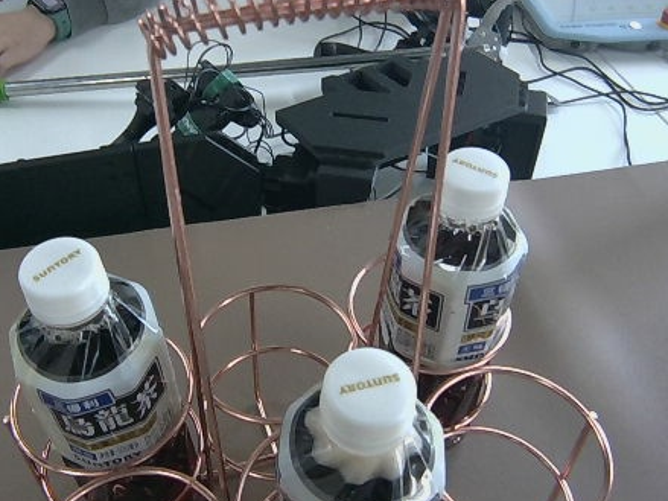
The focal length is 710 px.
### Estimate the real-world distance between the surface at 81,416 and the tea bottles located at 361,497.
Roughly 12.6 centimetres

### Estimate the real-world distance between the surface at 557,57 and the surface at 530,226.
Roughly 44.8 centimetres

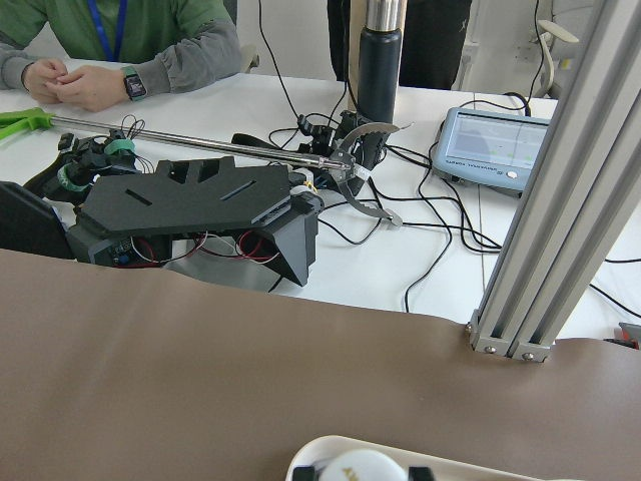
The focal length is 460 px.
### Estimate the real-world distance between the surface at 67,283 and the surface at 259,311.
Roughly 20.9 centimetres

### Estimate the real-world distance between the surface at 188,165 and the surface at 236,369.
Roughly 30.5 centimetres

